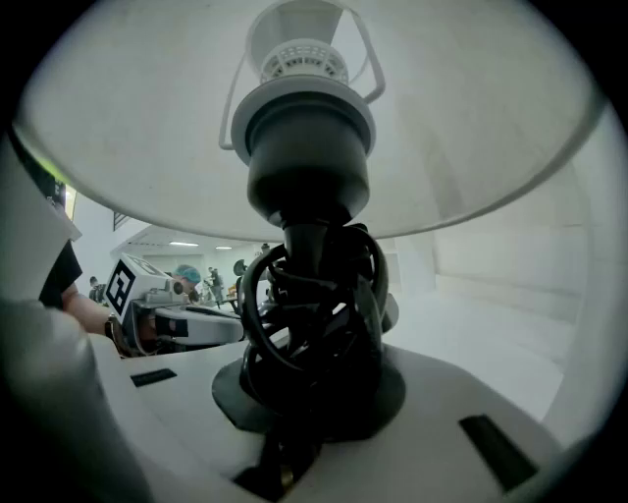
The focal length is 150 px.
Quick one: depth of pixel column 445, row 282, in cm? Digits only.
61.9

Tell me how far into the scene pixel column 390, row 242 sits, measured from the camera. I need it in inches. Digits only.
37.8

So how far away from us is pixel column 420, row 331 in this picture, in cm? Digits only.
41.1

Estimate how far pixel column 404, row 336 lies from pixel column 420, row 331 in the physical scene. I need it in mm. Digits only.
59

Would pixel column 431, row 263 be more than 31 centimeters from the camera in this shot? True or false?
True.

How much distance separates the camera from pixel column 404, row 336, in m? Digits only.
0.421

